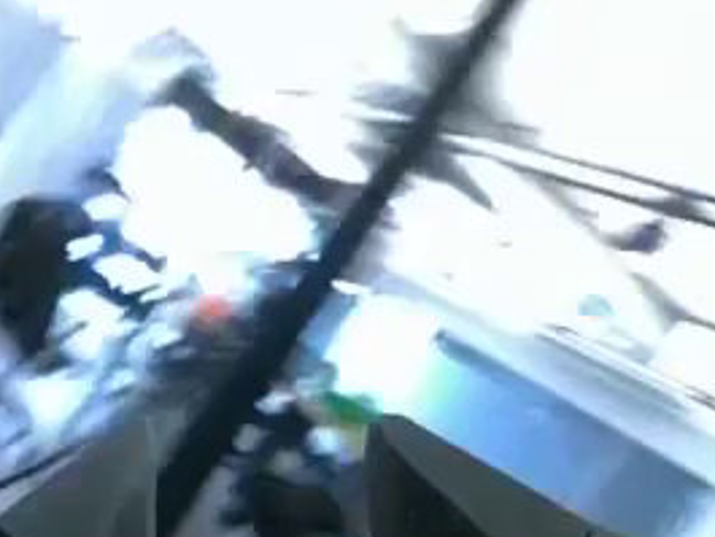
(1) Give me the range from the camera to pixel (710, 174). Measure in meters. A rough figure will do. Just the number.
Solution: 3.38
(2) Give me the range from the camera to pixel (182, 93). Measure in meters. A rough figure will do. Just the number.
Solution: 4.30
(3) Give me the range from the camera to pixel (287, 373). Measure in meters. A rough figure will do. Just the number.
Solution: 0.57
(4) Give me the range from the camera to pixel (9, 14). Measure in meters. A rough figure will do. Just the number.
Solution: 3.80
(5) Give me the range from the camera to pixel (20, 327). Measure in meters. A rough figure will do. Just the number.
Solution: 3.88
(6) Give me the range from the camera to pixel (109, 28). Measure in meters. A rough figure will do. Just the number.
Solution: 4.06
